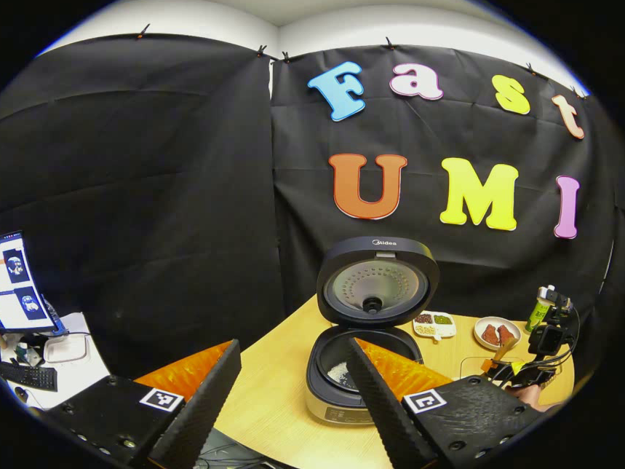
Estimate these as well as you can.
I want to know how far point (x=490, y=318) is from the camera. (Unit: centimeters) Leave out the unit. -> 57.4
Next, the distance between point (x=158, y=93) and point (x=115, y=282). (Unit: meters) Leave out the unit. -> 0.783
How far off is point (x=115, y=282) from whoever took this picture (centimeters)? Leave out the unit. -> 56.8
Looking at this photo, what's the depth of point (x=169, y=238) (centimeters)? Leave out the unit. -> 71.4
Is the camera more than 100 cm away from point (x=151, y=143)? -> No
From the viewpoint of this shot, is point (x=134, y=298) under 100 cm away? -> Yes
